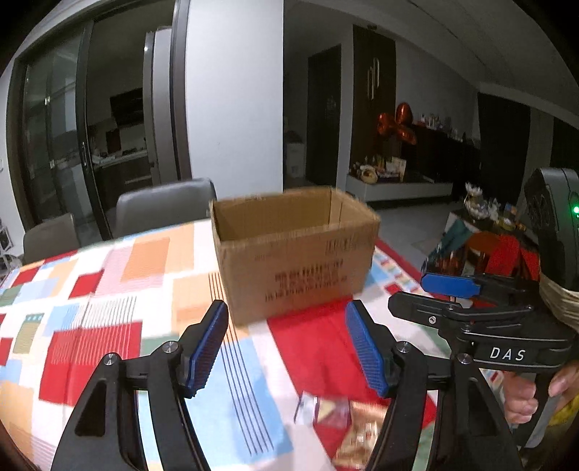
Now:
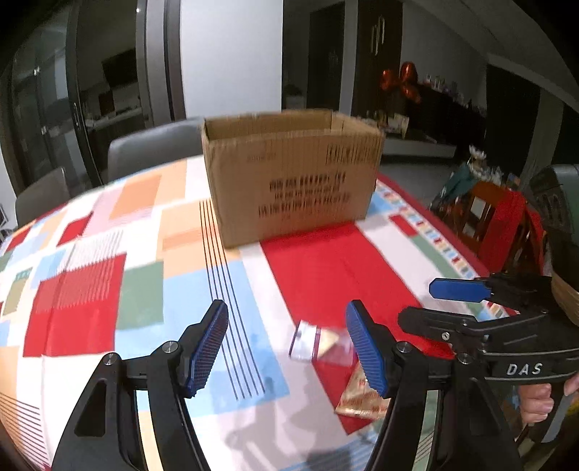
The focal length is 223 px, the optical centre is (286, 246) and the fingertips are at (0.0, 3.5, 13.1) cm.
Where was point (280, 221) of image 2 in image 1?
[284, 303]
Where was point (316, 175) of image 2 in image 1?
[317, 264]
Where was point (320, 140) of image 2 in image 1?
[321, 236]
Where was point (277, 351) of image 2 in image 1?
[283, 417]
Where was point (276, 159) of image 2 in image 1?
[281, 256]
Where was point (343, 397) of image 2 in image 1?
[338, 452]
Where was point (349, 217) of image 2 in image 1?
[346, 293]
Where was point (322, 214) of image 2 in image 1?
[322, 294]
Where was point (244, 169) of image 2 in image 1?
[252, 265]
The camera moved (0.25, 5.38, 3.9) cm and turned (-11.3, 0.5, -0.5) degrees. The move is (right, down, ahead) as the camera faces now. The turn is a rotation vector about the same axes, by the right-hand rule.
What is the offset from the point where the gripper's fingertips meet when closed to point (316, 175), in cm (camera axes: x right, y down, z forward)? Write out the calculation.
In image 1: (317, 264)
Lens distortion: too large to triangulate
Estimated depth ≈ 26.4 cm
Right of the camera ≈ 3.7 cm
Down from the camera ≈ -8.8 cm
From the fingertips = (right, down, depth) - fingertips = (3.7, -8.8, 26.4) - (0.0, 3.5, 13.1) = (3.7, -12.3, 13.3) cm
Would closing now pinch that exact spot? no
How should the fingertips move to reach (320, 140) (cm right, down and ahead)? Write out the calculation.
In image 1: (321, 236)
Lens distortion: too large to triangulate
Estimated depth ≈ 23.2 cm
Right of the camera ≈ 3.9 cm
Down from the camera ≈ -12.1 cm
From the fingertips = (right, down, depth) - fingertips = (3.9, -12.1, 23.2) - (0.0, 3.5, 13.1) = (3.9, -15.6, 10.1) cm
Would closing now pinch that exact spot? no
